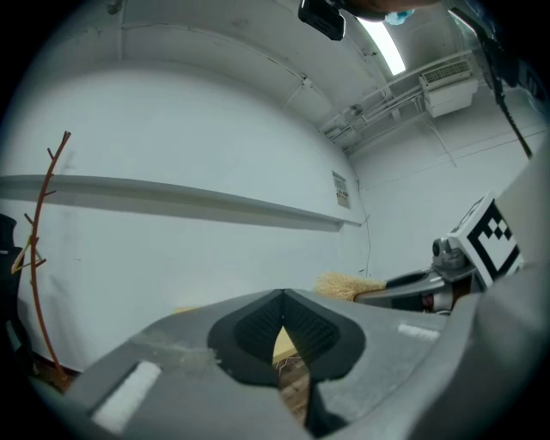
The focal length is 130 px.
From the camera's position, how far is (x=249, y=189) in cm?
90.4

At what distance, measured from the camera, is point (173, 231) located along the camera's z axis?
697 millimetres

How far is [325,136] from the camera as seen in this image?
1.952 metres

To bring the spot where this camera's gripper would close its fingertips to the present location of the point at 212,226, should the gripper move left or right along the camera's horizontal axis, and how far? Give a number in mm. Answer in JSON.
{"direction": "left", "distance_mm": 462}

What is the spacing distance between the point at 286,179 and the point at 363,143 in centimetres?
210.9

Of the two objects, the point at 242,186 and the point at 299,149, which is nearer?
the point at 242,186

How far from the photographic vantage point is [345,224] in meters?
1.759

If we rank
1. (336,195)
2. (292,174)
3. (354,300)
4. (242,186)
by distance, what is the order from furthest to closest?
(336,195), (292,174), (242,186), (354,300)

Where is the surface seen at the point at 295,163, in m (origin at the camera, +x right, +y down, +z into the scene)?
(0.182, -0.599, 1.270)

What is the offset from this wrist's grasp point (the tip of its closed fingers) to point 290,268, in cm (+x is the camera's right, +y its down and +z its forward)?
(11.6, 38.6, 105.7)

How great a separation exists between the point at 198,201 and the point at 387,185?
2.619m

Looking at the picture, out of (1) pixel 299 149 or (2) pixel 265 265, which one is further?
(1) pixel 299 149

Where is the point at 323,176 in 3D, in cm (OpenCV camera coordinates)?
(58.3, -57.1, 155.0)

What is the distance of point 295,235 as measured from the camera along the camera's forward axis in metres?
1.276

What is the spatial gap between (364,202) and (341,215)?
0.924 meters

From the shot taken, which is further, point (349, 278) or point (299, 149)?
point (299, 149)

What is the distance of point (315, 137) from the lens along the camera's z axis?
1.720 meters

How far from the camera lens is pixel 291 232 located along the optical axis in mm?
1255

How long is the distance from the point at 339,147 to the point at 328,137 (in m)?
0.365

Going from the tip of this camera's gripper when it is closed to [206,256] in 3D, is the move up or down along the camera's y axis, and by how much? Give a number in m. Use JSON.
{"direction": "down", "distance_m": 0.182}

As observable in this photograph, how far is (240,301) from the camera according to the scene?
8.3 cm

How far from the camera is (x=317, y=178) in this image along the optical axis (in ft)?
4.783

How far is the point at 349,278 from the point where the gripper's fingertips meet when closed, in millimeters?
106

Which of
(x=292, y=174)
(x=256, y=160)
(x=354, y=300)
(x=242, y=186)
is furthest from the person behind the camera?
(x=292, y=174)

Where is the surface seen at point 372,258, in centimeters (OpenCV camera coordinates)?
(159.7, 62.0, 186.4)

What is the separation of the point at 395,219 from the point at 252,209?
7.043 ft

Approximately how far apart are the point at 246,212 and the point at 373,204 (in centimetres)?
214.6
